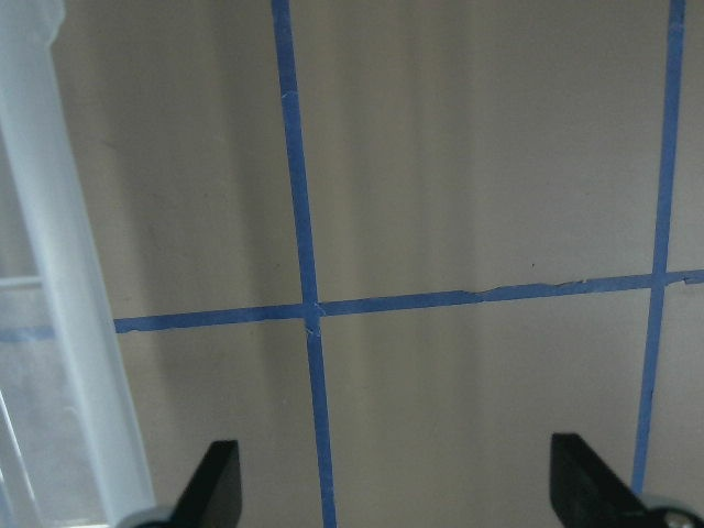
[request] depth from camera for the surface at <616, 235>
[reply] Roughly 340 mm from the viewpoint.
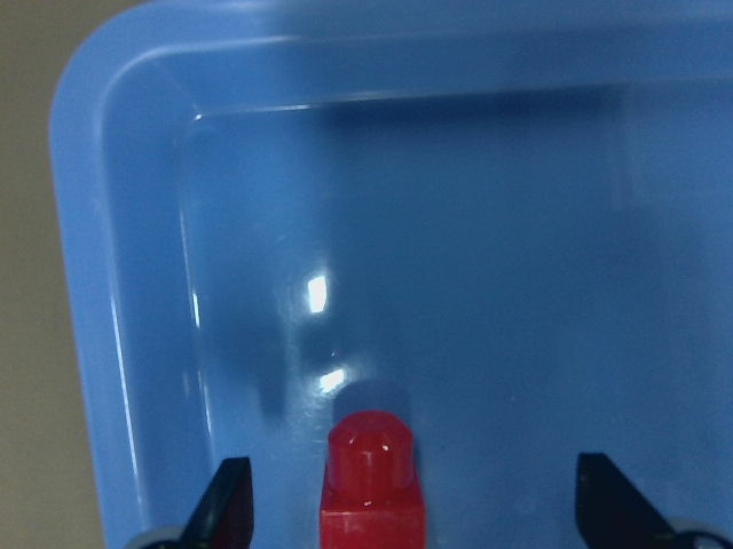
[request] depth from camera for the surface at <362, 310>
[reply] Roughly 178 mm from the viewpoint.
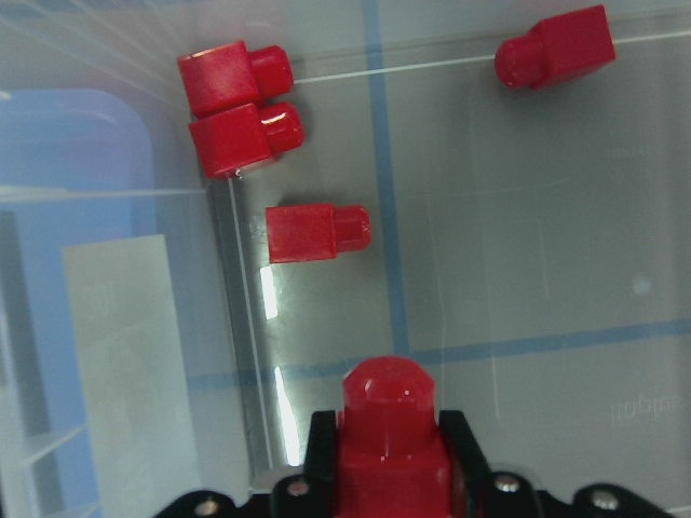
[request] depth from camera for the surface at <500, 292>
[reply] Roughly 312 mm from the viewpoint.
